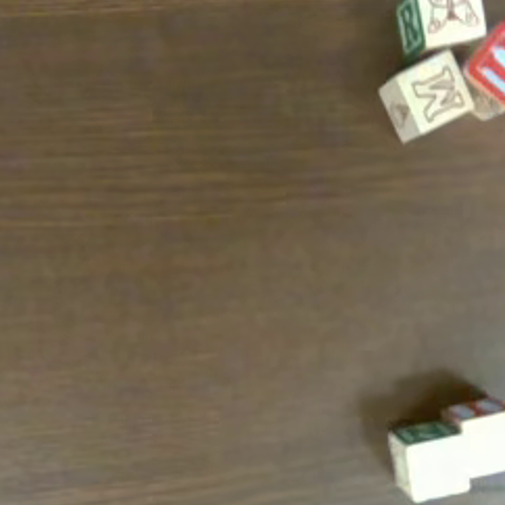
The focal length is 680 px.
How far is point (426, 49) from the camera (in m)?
0.321
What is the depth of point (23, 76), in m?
0.337
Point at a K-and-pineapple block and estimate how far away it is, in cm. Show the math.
Position in the image: (439, 13)
Endpoints: (399, 27), (481, 3)
Apparent size = sqrt((481 - 399)^2 + (27 - 3)^2) = 85 px
True size: about 3.8 cm
Distance from the camera = focal length * true size / apparent size = 680 * 3.8 / 85 = 30.4 cm
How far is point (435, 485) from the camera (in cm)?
34.2
